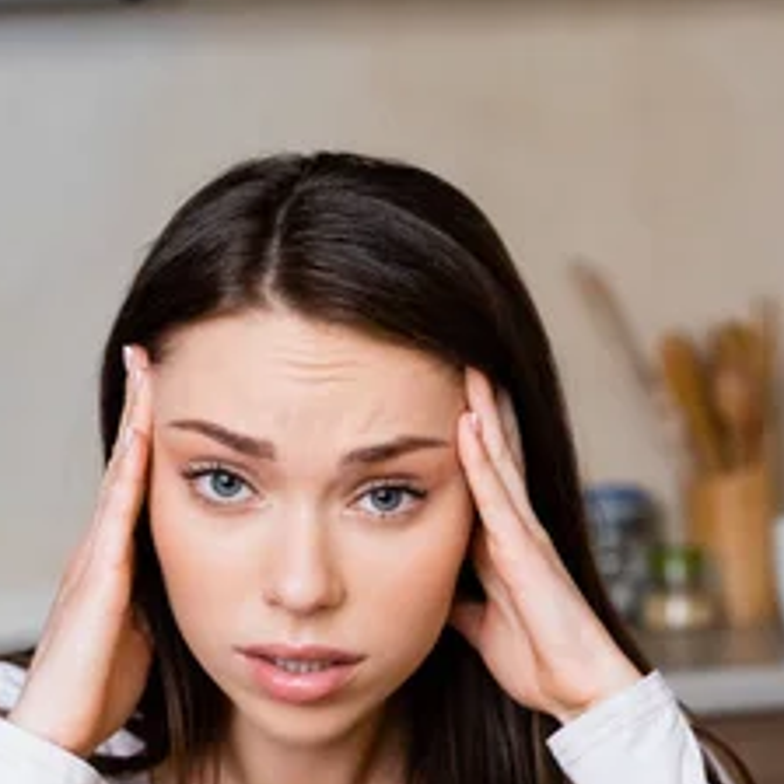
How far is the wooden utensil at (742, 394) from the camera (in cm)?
269.5
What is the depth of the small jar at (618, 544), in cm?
271.7
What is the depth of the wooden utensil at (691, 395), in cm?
270.5
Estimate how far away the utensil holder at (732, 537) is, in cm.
267.8
